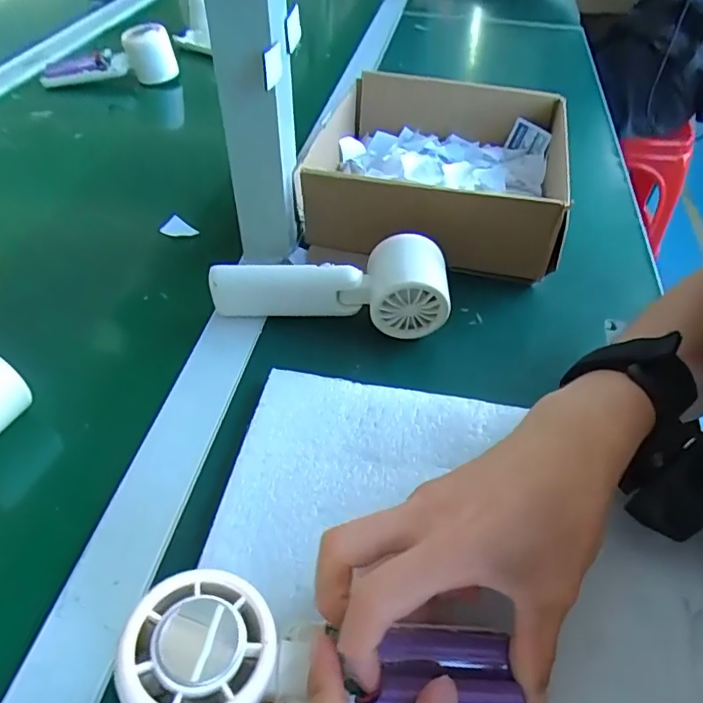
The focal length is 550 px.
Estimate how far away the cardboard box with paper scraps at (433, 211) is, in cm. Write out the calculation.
Edge pixels: (300, 175), (569, 175)
Actual span ≈ 24.2 cm
Span in the image = 569 - 300 = 269 px
Depth = focal length × actual span / span in the image = 550 × 24.2 / 269 = 49.5 cm
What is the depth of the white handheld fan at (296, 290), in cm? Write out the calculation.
Edge pixels: (216, 312), (447, 274)
Actual span ≈ 16.7 cm
Span in the image = √((447 - 216)² + (312 - 274)²) = 234 px
Depth = focal length × actual span / span in the image = 550 × 16.7 / 234 = 39.3 cm
